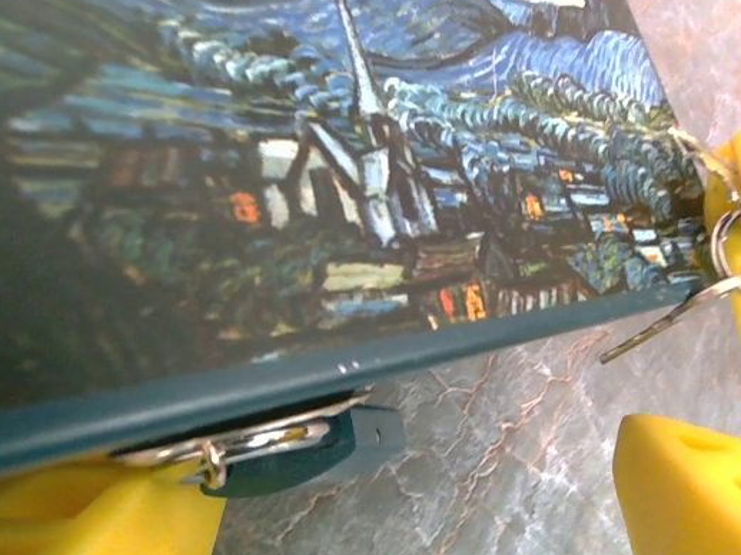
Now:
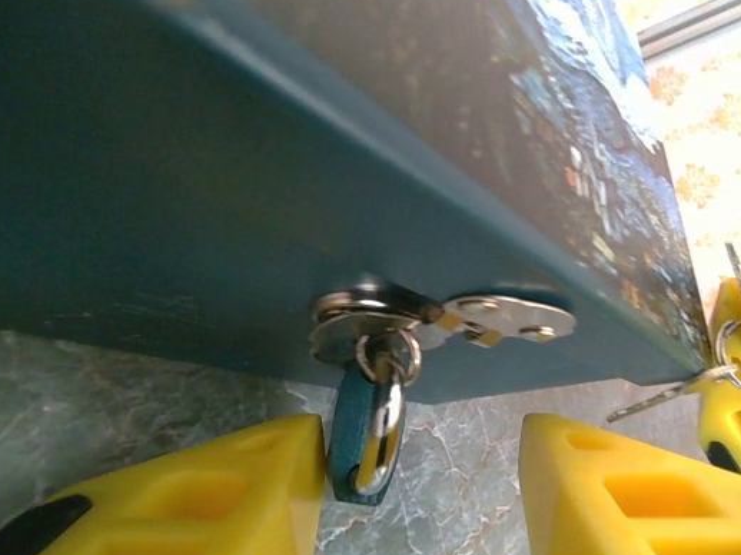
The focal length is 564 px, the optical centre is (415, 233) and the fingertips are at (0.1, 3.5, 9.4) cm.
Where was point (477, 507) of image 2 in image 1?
[492, 416]
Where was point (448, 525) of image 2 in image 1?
[455, 451]
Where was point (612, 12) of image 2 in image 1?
out of view
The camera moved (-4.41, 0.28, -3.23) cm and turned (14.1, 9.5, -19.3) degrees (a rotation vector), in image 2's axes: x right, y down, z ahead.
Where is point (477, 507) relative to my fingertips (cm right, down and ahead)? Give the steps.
Match in image 1: (492, 416)
Lens distortion: small
Corrected for the turn = (492, 416) rotated by (-14.1, -9.5, 19.3) degrees = (305, 586)
Shift in x = 305 − 477 = -172 px
Pixels from centre = 305 − 415 = -110 px
Depth = (focal length × move right − pixels from centre × move ahead) ÷ shift = (564 × (-4.41) − (-110) × (-3.23)) ÷ (-172) = (-2487.24 − 355.3) ÷ (-172) = -2842.54 ÷ (-172) = 16.5 cm
Right of the camera = (x − centre x) × depth ÷ focal length = (477 − 415) × 16.5 ÷ 564 = 1.8 cm
Down from the camera = (y − centre y) × depth ÷ focal length = (507 − 233) × 16.5 ÷ 564 = 8.0 cm
Offset = (right, down, depth) − fingertips = (1.8, 8.0, 16.5) − (0.1, 3.5, 9.4) = (1.7, 4.5, 7.1) cm
Between the fingers? no
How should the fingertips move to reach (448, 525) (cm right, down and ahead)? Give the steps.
Match in image 1: (455, 451)
Lens distortion: small
Corrected for the turn = (455, 451) rotated by (-14.1, -9.5, 19.3) degrees = (249, 618)
Shift in x = 249 − 448 = -199 px
Pixels from centre = 249 − 415 = -166 px
Depth = (focal length × move right − pixels from centre × move ahead) ÷ shift = (564 × (-4.41) − (-166) × (-3.23)) ÷ (-199) = (-2487.24 − 536.18) ÷ (-199) = -3023.42 ÷ (-199) = 15.2 cm
Right of the camera = (x − centre x) × depth ÷ focal length = (448 − 415) × 15.2 ÷ 564 = 0.9 cm
Down from the camera = (y − centre y) × depth ÷ focal length = (525 − 233) × 15.2 ÷ 564 = 7.9 cm
Offset = (right, down, depth) − fingertips = (0.9, 7.9, 15.2) − (0.1, 3.5, 9.4) = (0.8, 4.4, 5.8) cm
Between the fingers? no
